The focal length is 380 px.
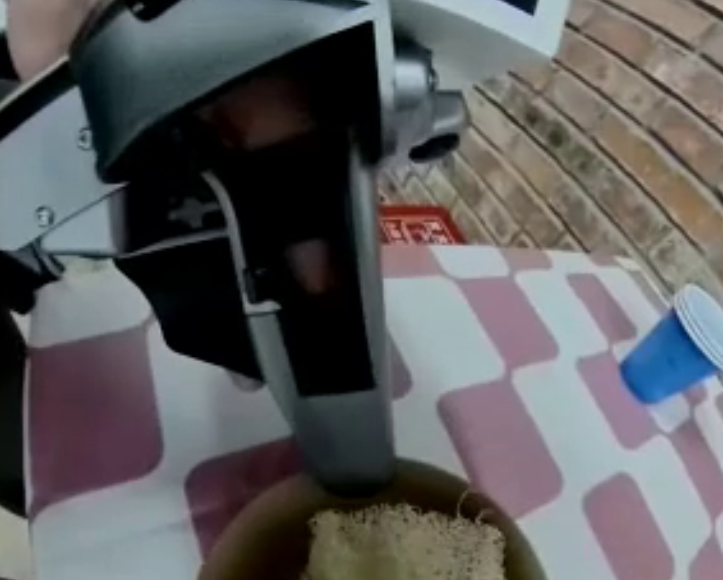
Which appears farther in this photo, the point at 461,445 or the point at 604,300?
the point at 604,300

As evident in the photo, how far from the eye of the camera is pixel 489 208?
2.404ft

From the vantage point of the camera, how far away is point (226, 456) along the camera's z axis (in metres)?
0.167

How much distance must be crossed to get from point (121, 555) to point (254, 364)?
0.340 ft

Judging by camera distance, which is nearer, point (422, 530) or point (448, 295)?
point (422, 530)

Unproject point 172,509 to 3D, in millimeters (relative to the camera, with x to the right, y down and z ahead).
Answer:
(-87, 91, 143)

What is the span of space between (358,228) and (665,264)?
51.9 cm

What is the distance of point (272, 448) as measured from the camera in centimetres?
17.5

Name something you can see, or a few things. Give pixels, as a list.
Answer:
- bowl [236, 560]

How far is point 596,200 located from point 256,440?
0.565 metres

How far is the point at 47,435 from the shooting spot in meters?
0.153

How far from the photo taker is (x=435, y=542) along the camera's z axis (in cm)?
10.2

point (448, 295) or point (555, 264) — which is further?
point (555, 264)

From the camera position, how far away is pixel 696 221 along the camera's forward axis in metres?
0.397

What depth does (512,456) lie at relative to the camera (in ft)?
0.670

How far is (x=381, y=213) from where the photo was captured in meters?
0.787

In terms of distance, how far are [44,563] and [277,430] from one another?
12.5cm

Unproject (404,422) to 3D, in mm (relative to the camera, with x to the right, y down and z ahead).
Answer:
(24, 72, 203)
